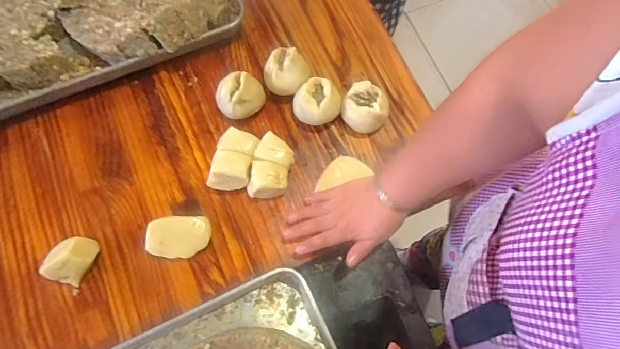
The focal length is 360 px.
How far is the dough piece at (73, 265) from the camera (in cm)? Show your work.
Endpoints: (82, 236), (56, 281)
Physical size ≈ 7.4 cm
Size in pixels = √((82 - 56)² + (281 - 236)²) = 52 px
Distance = focal length × physical size / size in pixels = 360 × 7.4 / 52 = 51.2 cm
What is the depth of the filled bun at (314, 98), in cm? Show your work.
Endpoints: (292, 101), (342, 101)
Physical size ≈ 7.9 cm
Size in pixels = 342 - 292 = 50 px
Distance = focal length × physical size / size in pixels = 360 × 7.9 / 50 = 56.9 cm
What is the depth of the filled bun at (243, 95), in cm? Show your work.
Endpoints: (215, 95), (265, 95)
Physical size ≈ 8.2 cm
Size in pixels = 265 - 215 = 50 px
Distance = focal length × physical size / size in pixels = 360 × 8.2 / 50 = 59.0 cm
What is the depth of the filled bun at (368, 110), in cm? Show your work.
Endpoints: (365, 80), (365, 133)
Physical size ≈ 8.6 cm
Size in pixels = 133 - 80 = 53 px
Distance = focal length × physical size / size in pixels = 360 × 8.6 / 53 = 58.4 cm
